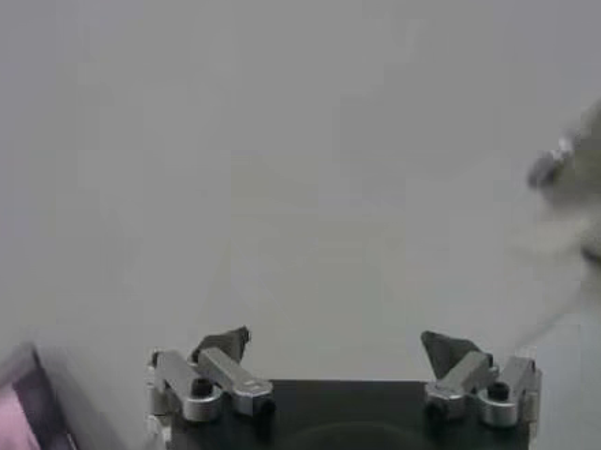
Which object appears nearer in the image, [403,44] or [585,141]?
[585,141]

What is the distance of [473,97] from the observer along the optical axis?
0.60 metres

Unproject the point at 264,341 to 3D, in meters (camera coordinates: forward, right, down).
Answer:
(0.667, -0.053, 0.172)

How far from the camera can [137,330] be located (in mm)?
701

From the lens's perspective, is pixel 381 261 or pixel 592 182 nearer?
pixel 592 182

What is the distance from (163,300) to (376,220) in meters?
0.34

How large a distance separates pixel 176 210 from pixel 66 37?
1.064 feet

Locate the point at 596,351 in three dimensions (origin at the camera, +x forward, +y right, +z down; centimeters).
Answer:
(48.7, 33.3, 14.2)

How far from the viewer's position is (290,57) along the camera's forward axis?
0.65 m

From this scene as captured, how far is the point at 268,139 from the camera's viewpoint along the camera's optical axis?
65.6 centimetres

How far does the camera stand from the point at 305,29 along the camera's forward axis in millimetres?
641

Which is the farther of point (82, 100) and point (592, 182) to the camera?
point (82, 100)

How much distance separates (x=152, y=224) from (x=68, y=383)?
292 mm

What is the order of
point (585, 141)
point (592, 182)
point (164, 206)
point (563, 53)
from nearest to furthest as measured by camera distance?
point (592, 182), point (585, 141), point (563, 53), point (164, 206)

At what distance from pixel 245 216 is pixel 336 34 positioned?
0.29 m

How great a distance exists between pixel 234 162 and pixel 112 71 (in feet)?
0.79

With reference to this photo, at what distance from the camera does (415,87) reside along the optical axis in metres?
0.62

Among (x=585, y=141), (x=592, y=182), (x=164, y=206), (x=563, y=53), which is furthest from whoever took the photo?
(x=164, y=206)

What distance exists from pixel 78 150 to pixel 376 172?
0.46 metres

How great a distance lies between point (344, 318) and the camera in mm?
646

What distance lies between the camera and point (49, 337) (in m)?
0.73

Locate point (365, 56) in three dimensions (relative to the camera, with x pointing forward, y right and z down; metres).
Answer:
(0.627, 0.092, -0.236)

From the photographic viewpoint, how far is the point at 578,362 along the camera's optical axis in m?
0.49
